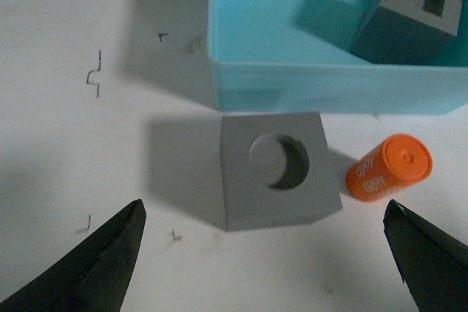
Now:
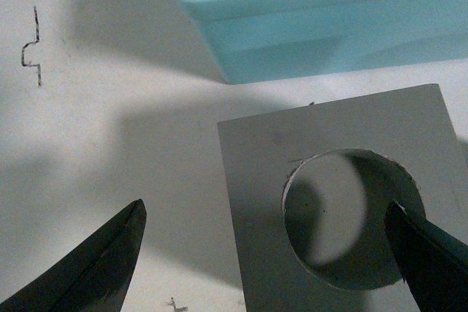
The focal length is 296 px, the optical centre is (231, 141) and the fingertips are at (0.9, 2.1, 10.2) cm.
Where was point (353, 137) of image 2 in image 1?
[282, 130]
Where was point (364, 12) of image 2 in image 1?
[294, 80]
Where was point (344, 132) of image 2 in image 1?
[278, 126]
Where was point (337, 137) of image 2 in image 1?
[275, 128]
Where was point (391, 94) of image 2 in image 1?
[299, 114]
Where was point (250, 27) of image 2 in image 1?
[240, 78]
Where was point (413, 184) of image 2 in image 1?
[305, 150]
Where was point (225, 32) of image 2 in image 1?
[227, 79]
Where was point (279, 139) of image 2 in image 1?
[249, 126]
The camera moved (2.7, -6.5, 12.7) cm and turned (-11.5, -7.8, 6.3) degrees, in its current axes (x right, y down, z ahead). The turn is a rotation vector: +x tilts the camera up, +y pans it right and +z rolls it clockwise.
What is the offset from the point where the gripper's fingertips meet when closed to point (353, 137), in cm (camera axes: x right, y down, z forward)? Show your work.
Same point in image 1: (282, 130)
Lens distortion: small
Corrected for the turn = (282, 130) rotated by (11.5, 7.8, -6.3) degrees = (322, 60)
Parallax in y = 60 - 137 = -77 px
Pixels from centre = 60 - 141 = -81 px
Depth = (focal length * move down - pixels from centre * move ahead) / parallax = (296 * (-6.5) - (-81) * 12.7) / (-77) = (-1924 - (-1028.7)) / (-77) = -895.3 / (-77) = 11.6 cm
Right of the camera = (x - centre x) * depth / focal length = (353 - 231) * 11.6 / 296 = 4.8 cm
Down from the camera = (y - centre y) * depth / focal length = (137 - 141) * 11.6 / 296 = -0.2 cm
From the fingertips = (right, down, depth) - fingertips = (4.8, -0.2, 11.6) - (0.9, 2.1, 10.2) = (3.9, -2.3, 1.4) cm
Between the fingers? no
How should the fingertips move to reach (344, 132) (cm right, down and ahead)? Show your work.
Same point in image 1: (278, 126)
Lens distortion: small
Corrected for the turn = (278, 126) rotated by (11.5, 7.8, -6.3) degrees = (317, 56)
Parallax in y = 56 - 132 = -76 px
Pixels from centre = 56 - 141 = -85 px
Depth = (focal length * move down - pixels from centre * move ahead) / parallax = (296 * (-6.5) - (-85) * 12.7) / (-76) = (-1924 - (-1079.5)) / (-76) = -844.5 / (-76) = 11.1 cm
Right of the camera = (x - centre x) * depth / focal length = (344 - 231) * 11.1 / 296 = 4.2 cm
Down from the camera = (y - centre y) * depth / focal length = (132 - 141) * 11.1 / 296 = -0.3 cm
From the fingertips = (right, down, depth) - fingertips = (4.2, -0.3, 11.1) - (0.9, 2.1, 10.2) = (3.3, -2.4, 0.9) cm
Between the fingers? no
